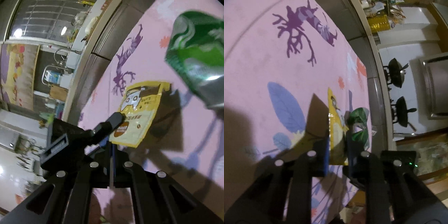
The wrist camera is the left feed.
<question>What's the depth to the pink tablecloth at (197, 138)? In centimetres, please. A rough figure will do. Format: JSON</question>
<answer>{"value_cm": 8}</answer>
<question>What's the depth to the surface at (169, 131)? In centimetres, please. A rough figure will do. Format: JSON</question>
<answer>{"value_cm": 12}</answer>
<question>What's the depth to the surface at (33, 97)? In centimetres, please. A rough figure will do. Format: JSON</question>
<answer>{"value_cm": 124}</answer>
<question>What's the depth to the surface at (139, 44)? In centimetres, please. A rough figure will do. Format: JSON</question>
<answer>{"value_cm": 23}</answer>
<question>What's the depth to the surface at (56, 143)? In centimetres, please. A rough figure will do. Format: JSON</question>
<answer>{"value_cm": 12}</answer>
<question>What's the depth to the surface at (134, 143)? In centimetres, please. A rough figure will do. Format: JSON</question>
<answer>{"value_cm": 9}</answer>
